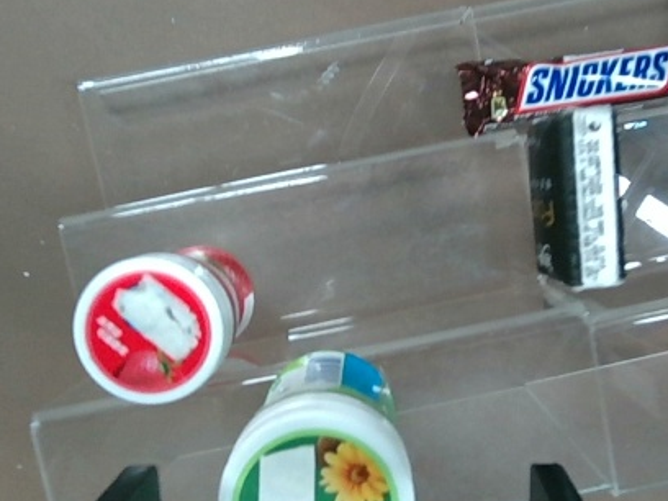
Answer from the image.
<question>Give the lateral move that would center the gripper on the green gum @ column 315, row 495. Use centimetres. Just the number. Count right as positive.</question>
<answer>-1.0</answer>
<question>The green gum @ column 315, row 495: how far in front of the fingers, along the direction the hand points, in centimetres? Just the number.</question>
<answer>1.5</answer>
